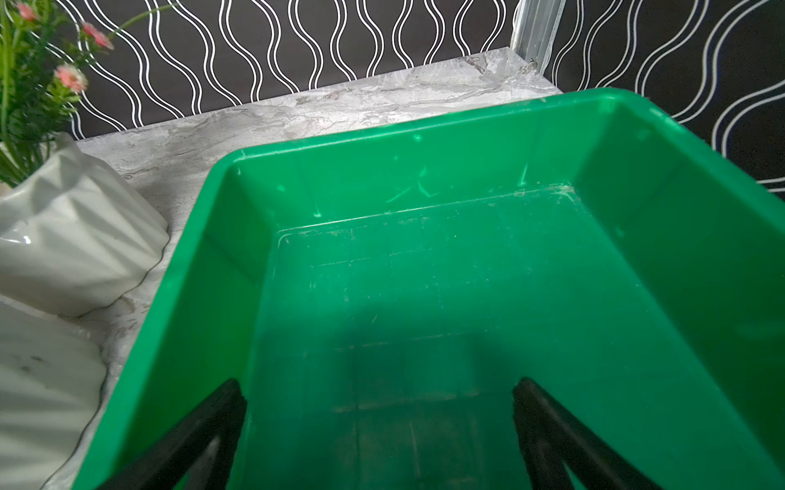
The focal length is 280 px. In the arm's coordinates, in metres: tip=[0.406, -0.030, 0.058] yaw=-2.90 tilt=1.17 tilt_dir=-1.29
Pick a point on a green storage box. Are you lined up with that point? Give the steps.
Green storage box: at (402, 266)
Spot straight below the gripper: (393, 422)
Gap right in the picture ≈ 0.008 m
Gap up in the picture ≈ 0.080 m
Picture right, in the arm's axes = (cos(yaw), sin(yaw)) = (cos(-2.90), sin(-2.90)) = (-0.971, -0.239)
Picture up, in the arm's axes = (-sin(yaw), cos(yaw)) = (0.239, -0.971)
Move = gap right × picture right + gap up × picture up = 0.008 × (-0.971, -0.239) + 0.080 × (0.239, -0.971) = (0.011, -0.080) m
Goal = tip + move = (0.406, -0.030) + (0.011, -0.080) = (0.417, -0.110) m
Length of the move = √(0.011² + (-0.080)²) = 0.081 m
Lined up (within 0.02 m)? 0.081 ≥ 0.02, so no
